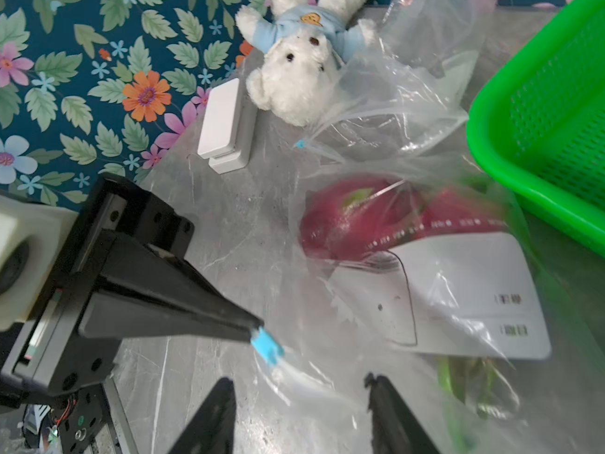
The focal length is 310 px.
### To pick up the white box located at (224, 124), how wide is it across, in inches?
3.5 in

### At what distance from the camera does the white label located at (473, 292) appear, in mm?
192 mm

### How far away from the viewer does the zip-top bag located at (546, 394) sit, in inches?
9.2 in

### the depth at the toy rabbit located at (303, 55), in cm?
42.0 cm

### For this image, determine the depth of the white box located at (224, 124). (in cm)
51.6 cm

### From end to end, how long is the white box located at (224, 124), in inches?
6.3 in

